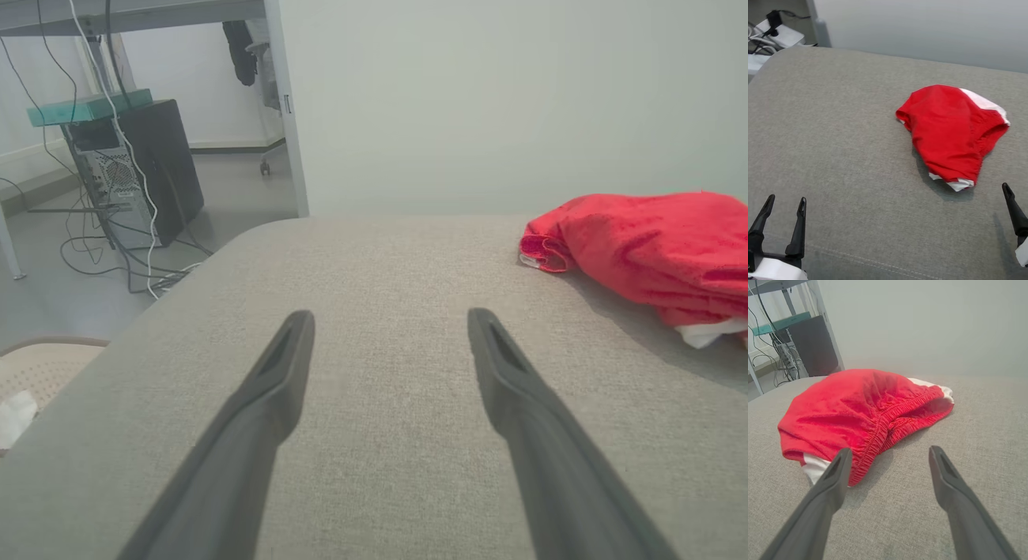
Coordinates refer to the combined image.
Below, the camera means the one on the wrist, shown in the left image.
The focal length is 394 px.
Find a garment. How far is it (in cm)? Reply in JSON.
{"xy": [681, 256], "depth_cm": 24.6}
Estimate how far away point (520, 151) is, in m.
0.781
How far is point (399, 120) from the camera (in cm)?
78.2
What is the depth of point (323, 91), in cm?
77.5
